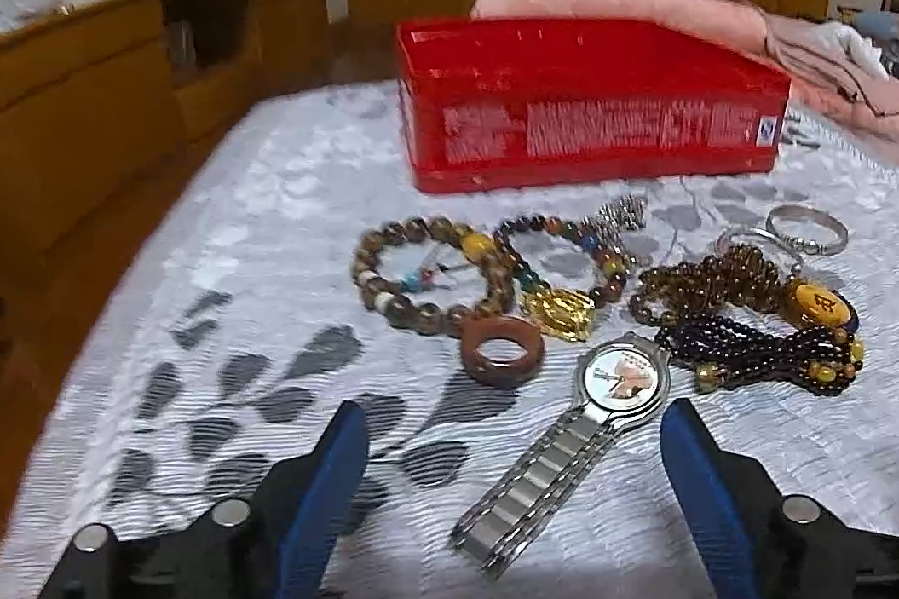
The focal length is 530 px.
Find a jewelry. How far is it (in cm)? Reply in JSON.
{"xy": [503, 375], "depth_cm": 16.9}
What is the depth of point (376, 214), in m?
0.266
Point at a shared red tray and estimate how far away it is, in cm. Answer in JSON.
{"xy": [503, 102], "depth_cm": 26.0}
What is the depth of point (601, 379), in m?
0.164
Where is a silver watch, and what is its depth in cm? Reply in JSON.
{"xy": [621, 375], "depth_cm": 16.5}
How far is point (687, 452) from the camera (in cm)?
9.8
